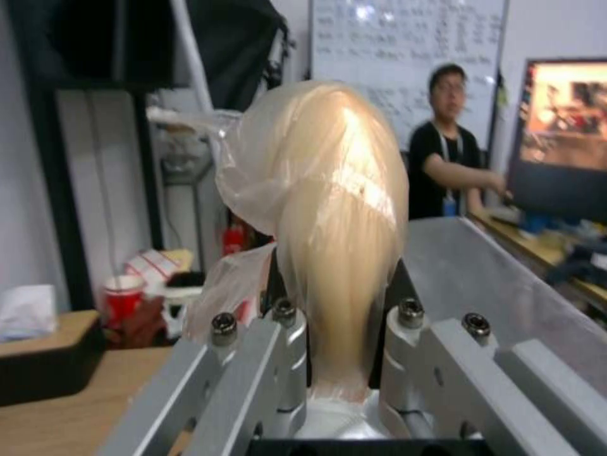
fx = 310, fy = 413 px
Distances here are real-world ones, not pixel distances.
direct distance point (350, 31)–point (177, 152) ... 4.4 feet
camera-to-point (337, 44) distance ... 7.1 feet
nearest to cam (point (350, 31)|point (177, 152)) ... Point (177, 152)
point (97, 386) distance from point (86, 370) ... 0.1 feet
